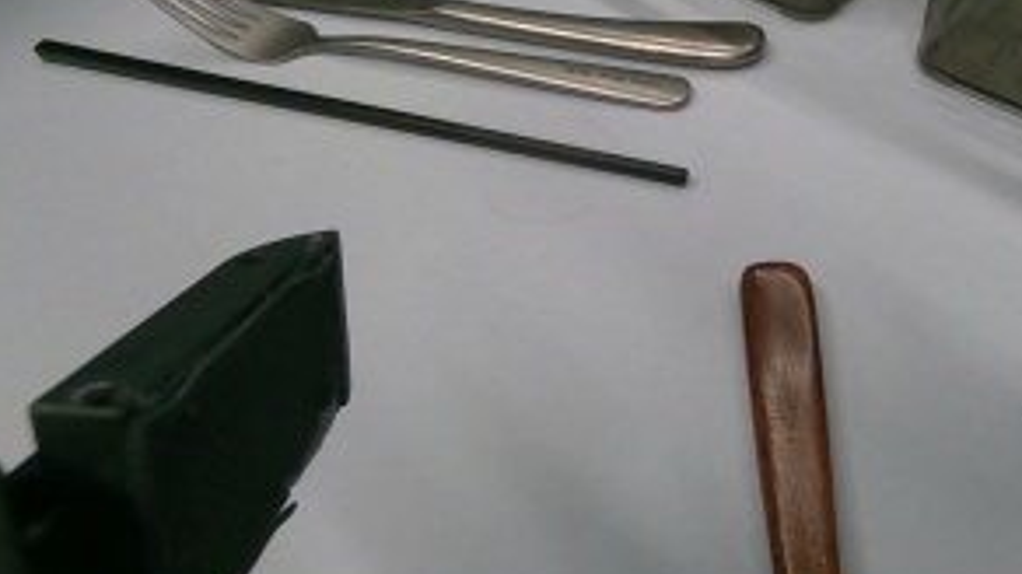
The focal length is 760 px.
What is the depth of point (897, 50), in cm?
22.2
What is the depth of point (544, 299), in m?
0.18
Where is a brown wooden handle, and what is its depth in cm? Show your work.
Position in the image: (782, 355)
Edge pixels: (756, 446), (829, 439)
Size in pixels = sqrt((829 - 756)**2 + (446 - 439)**2) = 73 px
True size ~ 1.4 cm
Distance = focal length * true size / size in pixels = 760 * 1.4 / 73 = 14.6 cm
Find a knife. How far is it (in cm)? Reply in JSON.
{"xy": [659, 40], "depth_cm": 23.0}
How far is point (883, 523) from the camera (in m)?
0.14
